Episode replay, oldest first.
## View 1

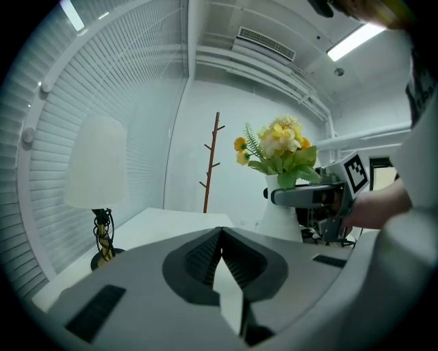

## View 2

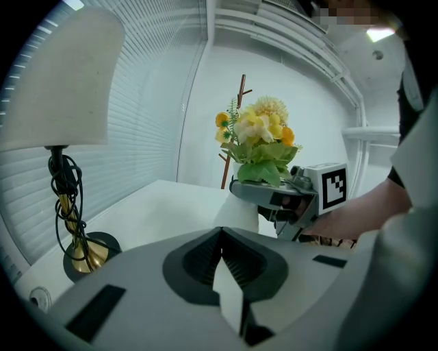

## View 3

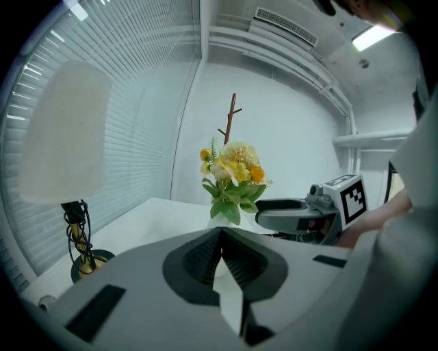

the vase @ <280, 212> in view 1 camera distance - 0.5 feet
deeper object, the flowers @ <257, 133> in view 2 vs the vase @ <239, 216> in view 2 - the vase
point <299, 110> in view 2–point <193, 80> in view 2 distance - 5.0 feet
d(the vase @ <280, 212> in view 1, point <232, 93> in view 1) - 6.6 feet
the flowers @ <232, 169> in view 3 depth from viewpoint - 0.5 feet
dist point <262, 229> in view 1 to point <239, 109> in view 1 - 6.0 feet
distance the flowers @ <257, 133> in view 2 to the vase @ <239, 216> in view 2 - 0.5 feet
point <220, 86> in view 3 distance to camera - 4.0 feet
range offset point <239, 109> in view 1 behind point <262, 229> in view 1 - 4.4 feet
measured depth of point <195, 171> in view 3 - 4.3 feet
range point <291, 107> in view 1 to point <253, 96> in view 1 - 3.2 feet
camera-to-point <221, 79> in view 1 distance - 4.9 feet
